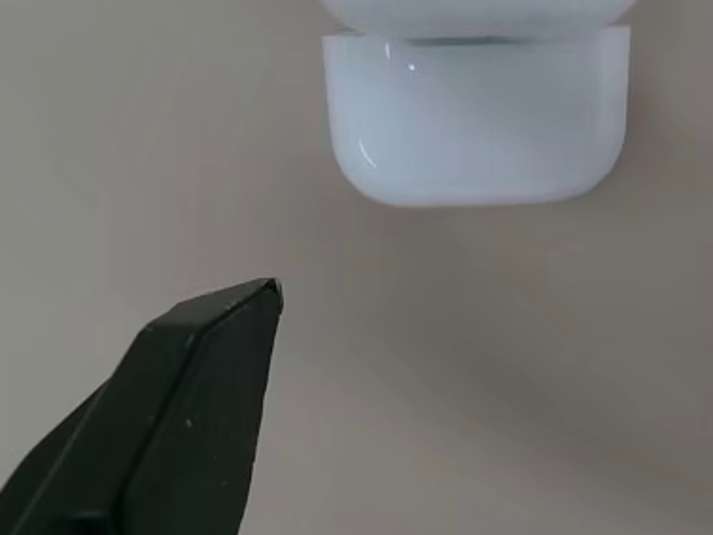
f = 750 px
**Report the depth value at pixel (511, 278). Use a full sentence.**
From the viewpoint of this photo, pixel (511, 278) is 13.3 centimetres away.

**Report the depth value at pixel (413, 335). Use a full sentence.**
From the viewpoint of this photo, pixel (413, 335) is 13.3 centimetres away.

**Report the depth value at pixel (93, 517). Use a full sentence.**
From the viewpoint of this photo, pixel (93, 517) is 6.1 centimetres away.

